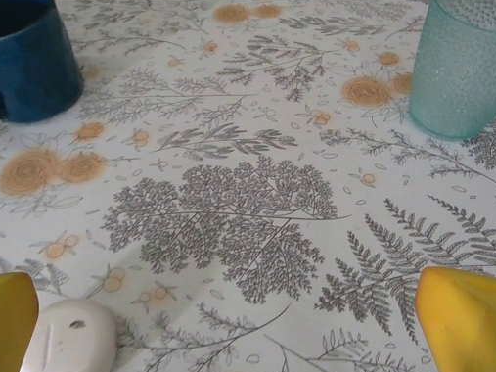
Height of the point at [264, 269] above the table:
0.0 cm.
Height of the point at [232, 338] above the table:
0.0 cm.
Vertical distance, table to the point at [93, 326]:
2.1 cm.
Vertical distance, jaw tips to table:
12.9 cm.
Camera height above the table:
22.2 cm.
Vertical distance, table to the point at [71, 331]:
2.1 cm.
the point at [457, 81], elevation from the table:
5.6 cm.
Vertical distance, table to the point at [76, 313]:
2.1 cm.
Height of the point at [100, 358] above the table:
1.8 cm.
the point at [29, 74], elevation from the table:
5.1 cm.
